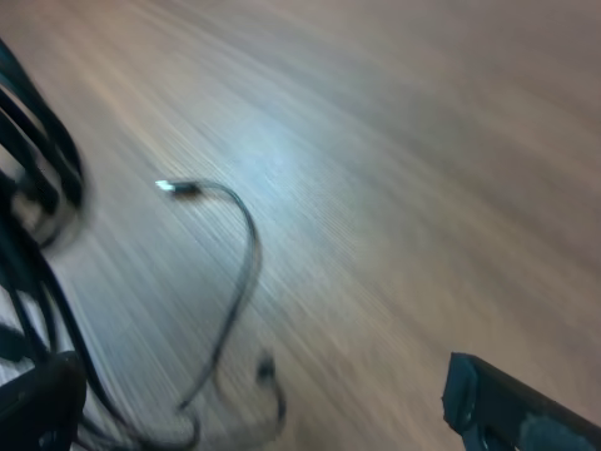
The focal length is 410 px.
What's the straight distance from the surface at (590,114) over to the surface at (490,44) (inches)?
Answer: about 3.8 inches
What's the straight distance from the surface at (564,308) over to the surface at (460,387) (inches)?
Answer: about 7.9 inches
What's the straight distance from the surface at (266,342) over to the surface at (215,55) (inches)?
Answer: about 11.6 inches
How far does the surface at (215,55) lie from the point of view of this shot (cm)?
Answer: about 41.2 centimetres
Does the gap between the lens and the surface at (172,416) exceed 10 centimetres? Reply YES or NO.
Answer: YES
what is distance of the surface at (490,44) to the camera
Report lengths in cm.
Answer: about 34.7 centimetres
